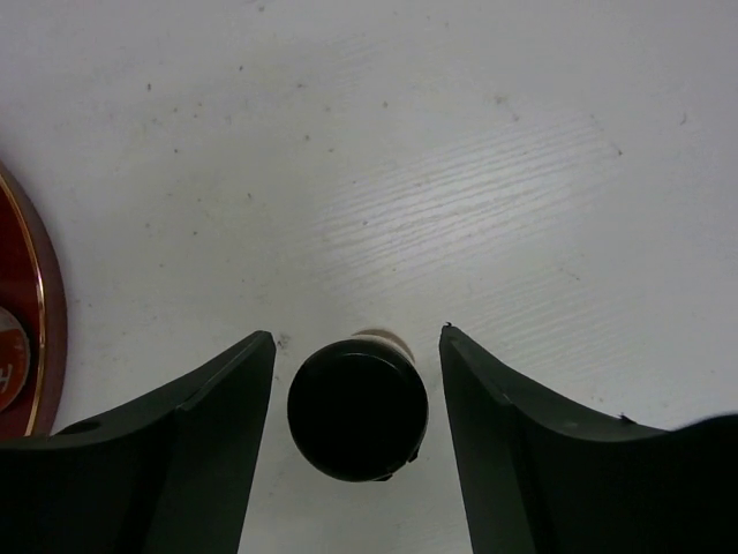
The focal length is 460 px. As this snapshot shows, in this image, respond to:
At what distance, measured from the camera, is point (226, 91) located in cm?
24.7

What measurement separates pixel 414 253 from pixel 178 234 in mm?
127

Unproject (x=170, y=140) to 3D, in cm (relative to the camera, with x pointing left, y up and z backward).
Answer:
(11.0, 7.7, -24.7)

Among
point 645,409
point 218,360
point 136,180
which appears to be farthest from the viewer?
point 136,180

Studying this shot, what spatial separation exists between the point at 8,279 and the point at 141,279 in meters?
0.072

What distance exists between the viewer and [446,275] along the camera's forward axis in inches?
9.18

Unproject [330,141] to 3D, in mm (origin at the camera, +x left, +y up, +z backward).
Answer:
(22, 74, -242)

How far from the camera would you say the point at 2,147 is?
0.253 meters

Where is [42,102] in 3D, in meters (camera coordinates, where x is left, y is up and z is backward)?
(0.186, 0.101, -0.253)

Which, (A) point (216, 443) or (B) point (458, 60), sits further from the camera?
(B) point (458, 60)

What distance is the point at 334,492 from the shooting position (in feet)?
0.752

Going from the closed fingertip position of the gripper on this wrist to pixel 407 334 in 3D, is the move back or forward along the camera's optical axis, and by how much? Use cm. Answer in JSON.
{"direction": "forward", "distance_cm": 8.3}

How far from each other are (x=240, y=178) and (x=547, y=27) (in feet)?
0.600

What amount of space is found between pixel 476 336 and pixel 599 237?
0.080 m

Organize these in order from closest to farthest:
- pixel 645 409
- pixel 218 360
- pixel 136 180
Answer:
pixel 218 360, pixel 645 409, pixel 136 180

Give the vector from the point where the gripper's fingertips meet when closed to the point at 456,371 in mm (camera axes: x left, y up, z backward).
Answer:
(-29, -6, 22)

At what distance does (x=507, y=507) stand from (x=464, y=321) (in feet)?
0.507

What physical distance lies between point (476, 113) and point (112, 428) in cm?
22.3

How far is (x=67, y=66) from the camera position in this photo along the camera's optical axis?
0.254m

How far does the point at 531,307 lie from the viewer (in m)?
0.230

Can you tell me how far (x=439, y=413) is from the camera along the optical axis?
229 millimetres

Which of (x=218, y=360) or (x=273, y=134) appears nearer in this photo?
(x=218, y=360)

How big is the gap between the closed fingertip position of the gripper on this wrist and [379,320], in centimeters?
8.5

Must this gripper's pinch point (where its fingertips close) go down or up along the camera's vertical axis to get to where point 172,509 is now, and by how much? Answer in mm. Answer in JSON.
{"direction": "down", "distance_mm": 20}

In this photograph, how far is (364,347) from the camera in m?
0.133

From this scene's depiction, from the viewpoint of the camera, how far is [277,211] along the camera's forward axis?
241mm

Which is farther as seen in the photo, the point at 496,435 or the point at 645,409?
the point at 645,409
